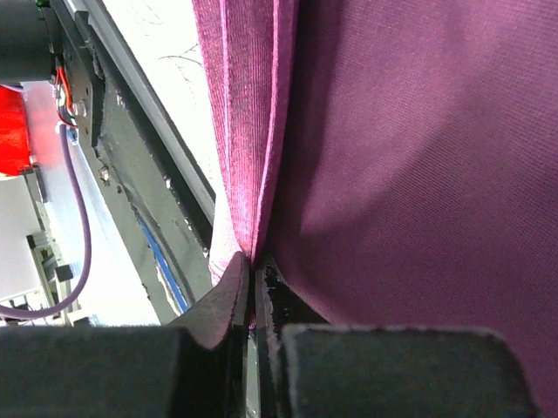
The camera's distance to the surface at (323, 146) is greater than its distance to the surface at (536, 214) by four centimetres.
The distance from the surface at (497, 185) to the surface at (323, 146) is five centimetres.
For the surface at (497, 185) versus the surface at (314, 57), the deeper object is the surface at (314, 57).
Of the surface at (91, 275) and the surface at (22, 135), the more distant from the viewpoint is the surface at (22, 135).
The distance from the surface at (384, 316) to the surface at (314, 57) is eight centimetres.
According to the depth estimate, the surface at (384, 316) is twelve centimetres from the camera.
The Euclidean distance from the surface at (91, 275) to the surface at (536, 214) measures fifty-three centimetres.
